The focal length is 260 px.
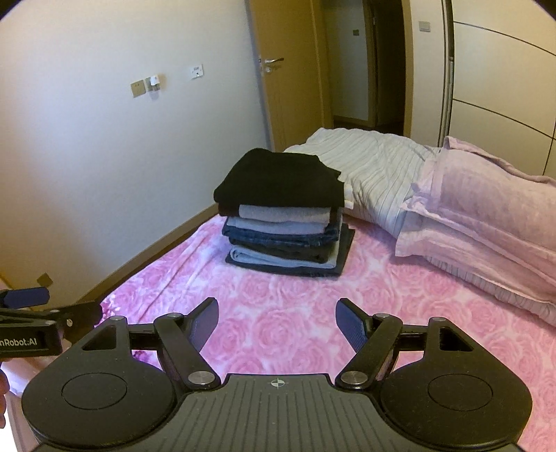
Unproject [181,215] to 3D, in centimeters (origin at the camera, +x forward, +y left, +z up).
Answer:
(169.6, 64.2, 13.8)

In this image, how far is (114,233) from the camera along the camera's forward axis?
1348mm

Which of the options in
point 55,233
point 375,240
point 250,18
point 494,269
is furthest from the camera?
point 250,18

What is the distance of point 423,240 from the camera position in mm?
606

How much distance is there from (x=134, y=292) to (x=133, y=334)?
670 millimetres

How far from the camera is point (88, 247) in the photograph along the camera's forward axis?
123.5 cm

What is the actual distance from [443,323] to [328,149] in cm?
101.4

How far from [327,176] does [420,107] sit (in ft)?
5.541

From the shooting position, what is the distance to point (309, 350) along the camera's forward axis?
1.680ft

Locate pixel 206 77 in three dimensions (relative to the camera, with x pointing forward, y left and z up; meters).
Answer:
(1.335, 0.421, 0.969)

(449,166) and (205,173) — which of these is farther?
(205,173)

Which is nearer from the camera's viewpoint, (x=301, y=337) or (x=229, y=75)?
(x=301, y=337)

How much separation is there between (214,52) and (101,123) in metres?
0.800

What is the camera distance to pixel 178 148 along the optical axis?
1.452 m

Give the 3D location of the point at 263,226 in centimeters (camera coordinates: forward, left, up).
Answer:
(62.6, 2.8, 2.2)

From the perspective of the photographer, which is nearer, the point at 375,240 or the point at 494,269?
the point at 494,269

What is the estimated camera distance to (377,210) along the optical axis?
71.3cm

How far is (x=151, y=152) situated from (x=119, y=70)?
0.533m

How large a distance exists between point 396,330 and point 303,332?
1.664 feet

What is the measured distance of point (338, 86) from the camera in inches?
114.64

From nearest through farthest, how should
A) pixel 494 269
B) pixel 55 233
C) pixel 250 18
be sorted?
pixel 494 269
pixel 55 233
pixel 250 18

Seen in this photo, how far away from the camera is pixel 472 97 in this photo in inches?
50.38

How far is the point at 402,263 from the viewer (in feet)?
2.178
